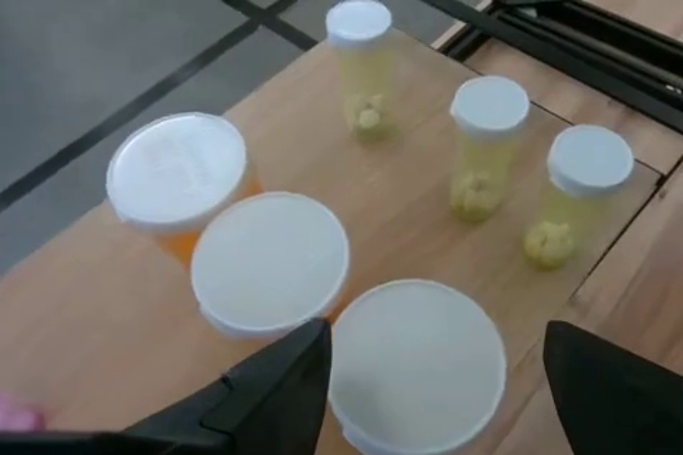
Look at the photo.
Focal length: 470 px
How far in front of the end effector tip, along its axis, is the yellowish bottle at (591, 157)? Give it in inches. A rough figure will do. 2 inches
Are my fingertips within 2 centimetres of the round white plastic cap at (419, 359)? yes
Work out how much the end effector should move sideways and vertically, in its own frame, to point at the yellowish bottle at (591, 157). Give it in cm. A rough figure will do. right 5 centimetres, then up 4 centimetres
